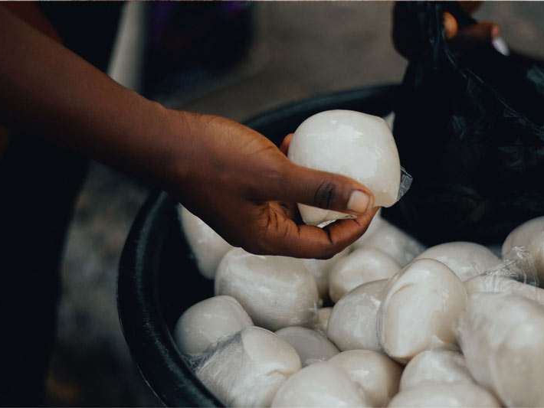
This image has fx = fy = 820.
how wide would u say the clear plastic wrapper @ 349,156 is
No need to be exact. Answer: About 86 millimetres across.
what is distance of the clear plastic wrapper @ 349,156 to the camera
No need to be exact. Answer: Roughly 574 millimetres from the viewpoint.
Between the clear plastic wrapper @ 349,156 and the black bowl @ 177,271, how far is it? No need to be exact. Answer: Straight line: 193 millimetres.
